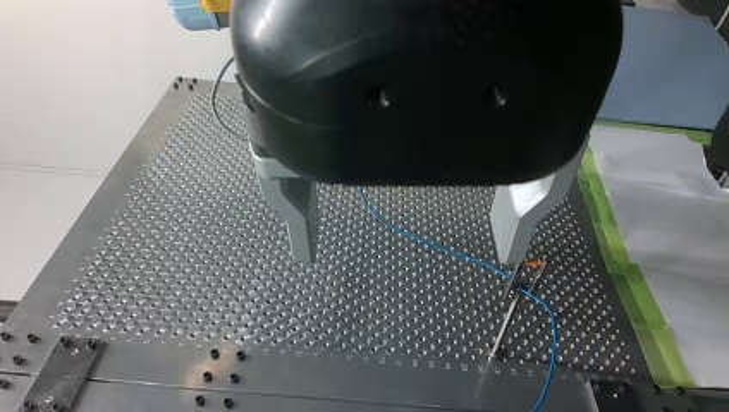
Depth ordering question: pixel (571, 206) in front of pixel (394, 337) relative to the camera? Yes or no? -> No.
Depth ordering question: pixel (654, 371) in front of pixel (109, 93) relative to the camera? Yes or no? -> Yes.
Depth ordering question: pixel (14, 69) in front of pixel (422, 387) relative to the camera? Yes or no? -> No.
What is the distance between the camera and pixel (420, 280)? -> 73.2 cm.
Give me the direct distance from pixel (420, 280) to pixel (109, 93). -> 145.2 cm.
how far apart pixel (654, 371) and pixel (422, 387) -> 29.5 cm.
